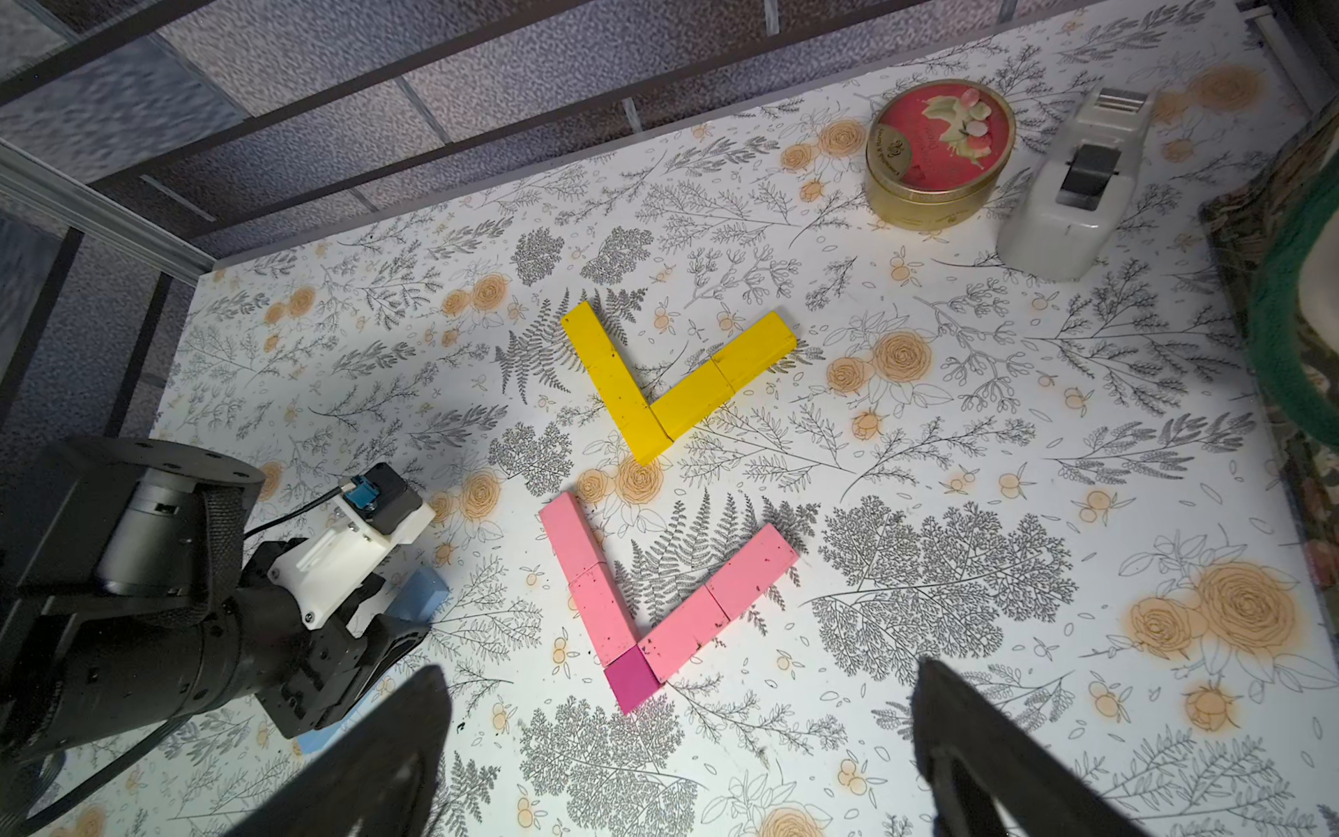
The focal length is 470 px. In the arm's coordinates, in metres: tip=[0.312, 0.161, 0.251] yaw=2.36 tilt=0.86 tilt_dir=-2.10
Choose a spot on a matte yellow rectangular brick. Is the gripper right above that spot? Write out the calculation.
Matte yellow rectangular brick: at (764, 344)
Going straight down, the gripper lands at: (780, 637)
Gap right in the picture: about 0.004 m
Gap up in the picture: about 0.198 m
Picture right, in the arm's axes = (cos(yaw), sin(yaw)) = (cos(2.36), sin(2.36)) = (-0.710, 0.704)
Picture up, in the arm's axes = (-sin(yaw), cos(yaw)) = (-0.704, -0.710)
Move = gap right * picture right + gap up * picture up = 0.004 * (-0.710, 0.704) + 0.198 * (-0.704, -0.710) = (-0.142, -0.138) m
New position = tip + move = (0.312, 0.161) + (-0.142, -0.138) = (0.170, 0.023) m
Length of the move = sqrt((-0.142)^2 + (-0.138)^2) = 0.198 m
Lined up (within 0.02 m)? 0.198 >= 0.02, so no
